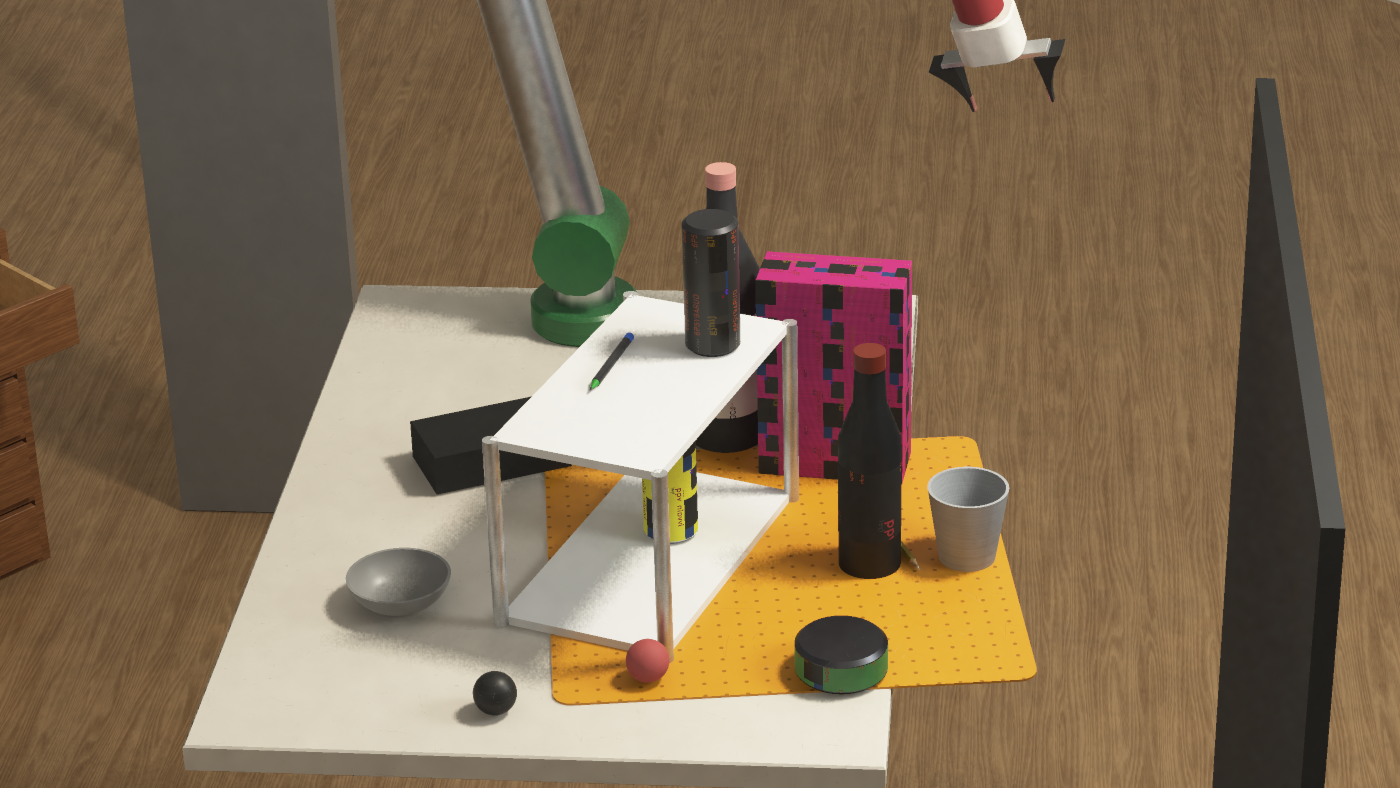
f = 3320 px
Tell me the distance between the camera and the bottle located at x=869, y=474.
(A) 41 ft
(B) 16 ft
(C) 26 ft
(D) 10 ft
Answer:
D
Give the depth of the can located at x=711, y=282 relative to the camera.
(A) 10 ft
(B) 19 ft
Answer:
A
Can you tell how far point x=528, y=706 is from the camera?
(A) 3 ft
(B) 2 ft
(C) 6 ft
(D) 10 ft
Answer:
D
